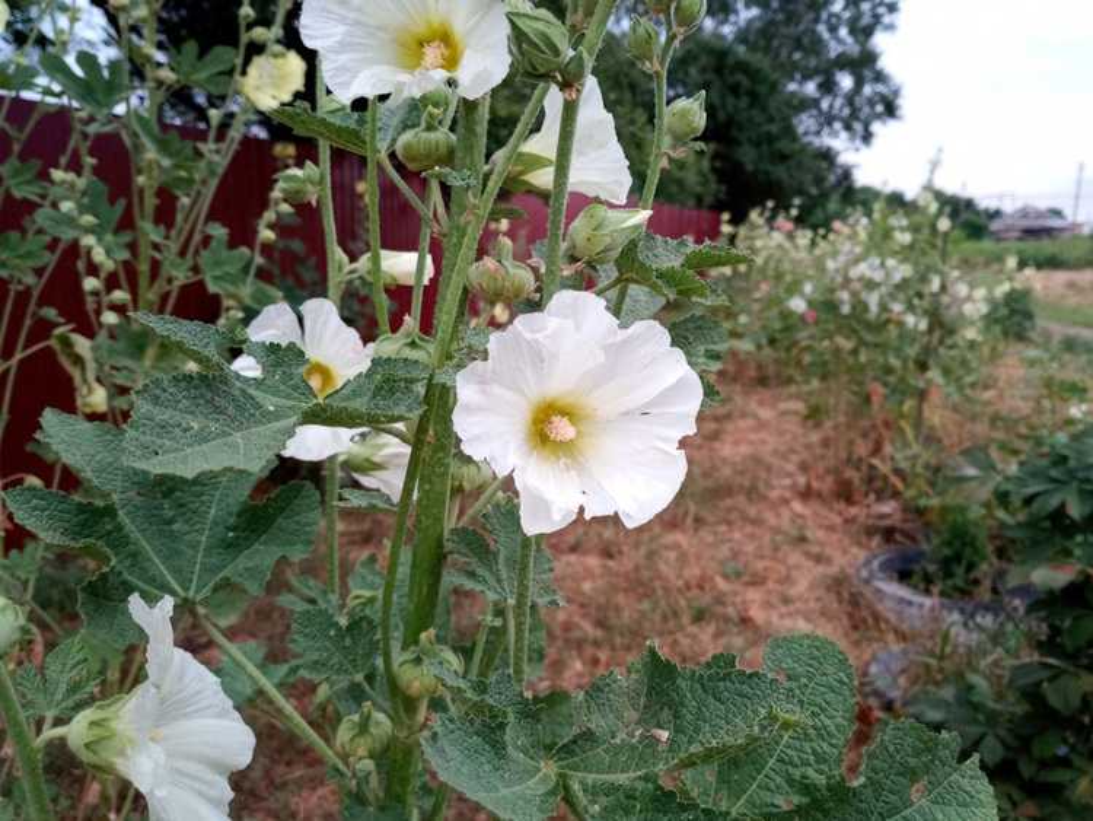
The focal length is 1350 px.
Set the gripper width for the green flower bud at pixel <604, 232>: how wide is it?
24 millimeters
Set the gripper width for the white hollyhock flower at pixel <582, 413>: how wide is it?
94 millimeters
Give the true size of the green flower bud at pixel <604, 232> along its longest axis.
39 millimeters
How far away does the white hollyhock flower at pixel <582, 413> sit from the point where this was shot?
570 millimeters
What is the true 3D distance from the white hollyhock flower at pixel <582, 413> to the green leaf at pixel <172, 519>?
192 millimeters
distance from camera to the green flower bud at pixel <604, 232>?
554 millimeters
